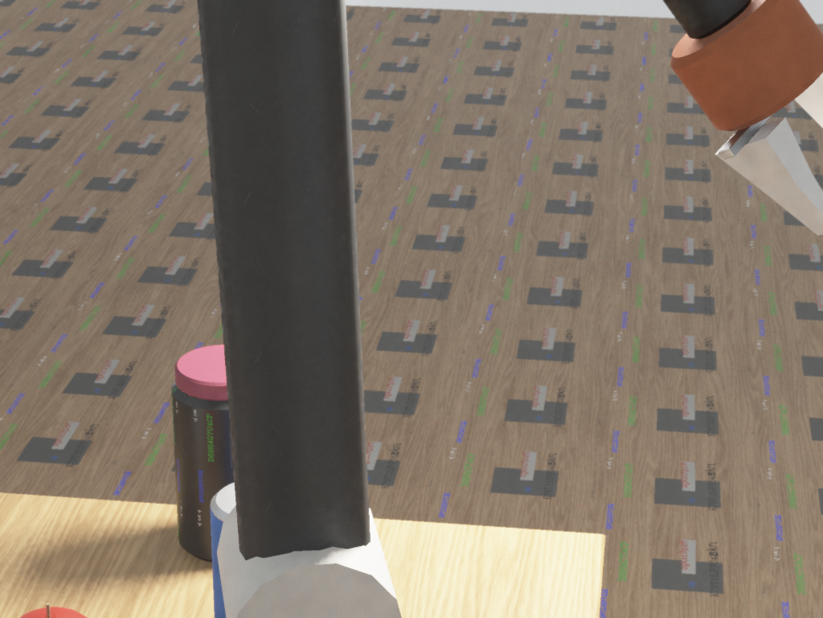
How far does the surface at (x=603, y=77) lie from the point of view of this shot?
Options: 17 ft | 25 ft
17 ft
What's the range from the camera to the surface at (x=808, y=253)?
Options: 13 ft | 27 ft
13 ft
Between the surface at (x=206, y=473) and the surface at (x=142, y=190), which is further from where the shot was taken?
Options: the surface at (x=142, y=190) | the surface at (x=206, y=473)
the surface at (x=142, y=190)
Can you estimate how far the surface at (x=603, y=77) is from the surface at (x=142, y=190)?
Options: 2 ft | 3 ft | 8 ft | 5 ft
5 ft
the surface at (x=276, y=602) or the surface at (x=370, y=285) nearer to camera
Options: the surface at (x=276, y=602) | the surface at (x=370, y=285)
the surface at (x=276, y=602)
